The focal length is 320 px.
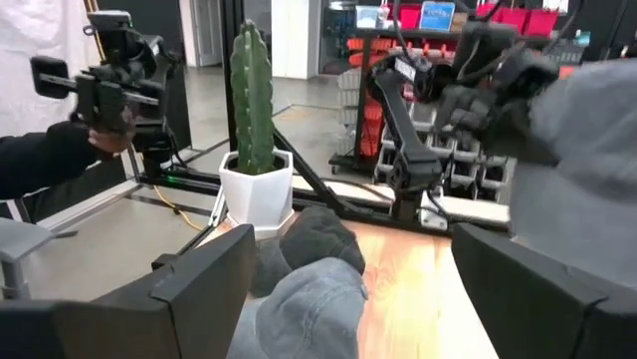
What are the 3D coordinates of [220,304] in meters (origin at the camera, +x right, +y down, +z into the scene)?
(-0.025, 0.031, 0.080)

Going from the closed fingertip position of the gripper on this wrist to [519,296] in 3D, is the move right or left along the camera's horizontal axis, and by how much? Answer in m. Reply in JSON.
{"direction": "right", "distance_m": 0.036}

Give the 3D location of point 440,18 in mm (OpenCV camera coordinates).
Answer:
(770, -1042, 2042)

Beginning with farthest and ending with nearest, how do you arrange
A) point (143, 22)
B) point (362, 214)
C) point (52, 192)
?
point (143, 22) → point (52, 192) → point (362, 214)

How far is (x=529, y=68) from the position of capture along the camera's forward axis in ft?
1.18

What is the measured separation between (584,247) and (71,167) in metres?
0.67

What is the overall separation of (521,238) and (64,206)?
2661mm

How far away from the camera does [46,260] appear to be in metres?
1.81

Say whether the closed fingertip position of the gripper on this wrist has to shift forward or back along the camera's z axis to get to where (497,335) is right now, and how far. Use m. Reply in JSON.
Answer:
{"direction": "back", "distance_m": 0.027}

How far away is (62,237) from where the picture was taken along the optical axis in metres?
2.01

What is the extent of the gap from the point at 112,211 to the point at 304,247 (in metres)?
2.35

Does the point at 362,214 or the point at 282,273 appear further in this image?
the point at 362,214

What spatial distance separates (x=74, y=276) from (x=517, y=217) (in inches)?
82.71

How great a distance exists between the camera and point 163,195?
8.409 ft

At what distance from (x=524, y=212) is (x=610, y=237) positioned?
0.07m

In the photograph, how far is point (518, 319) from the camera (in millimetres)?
75

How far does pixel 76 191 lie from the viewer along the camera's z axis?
2.22 metres

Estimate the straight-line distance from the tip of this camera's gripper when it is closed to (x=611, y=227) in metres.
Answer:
0.29

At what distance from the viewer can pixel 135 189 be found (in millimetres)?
2651

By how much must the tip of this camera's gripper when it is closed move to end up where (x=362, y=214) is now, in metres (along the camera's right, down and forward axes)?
(0.083, 0.053, 0.590)

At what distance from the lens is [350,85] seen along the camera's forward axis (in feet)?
9.24

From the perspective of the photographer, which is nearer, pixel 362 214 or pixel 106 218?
pixel 362 214

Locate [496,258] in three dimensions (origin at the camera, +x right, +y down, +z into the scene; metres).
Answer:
(0.045, 0.020, 0.082)

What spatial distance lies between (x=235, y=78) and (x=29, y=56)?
2.00m

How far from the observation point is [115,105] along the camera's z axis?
16.79 inches

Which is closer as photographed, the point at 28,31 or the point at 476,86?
the point at 476,86

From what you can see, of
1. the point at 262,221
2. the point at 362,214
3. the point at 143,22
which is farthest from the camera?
the point at 143,22
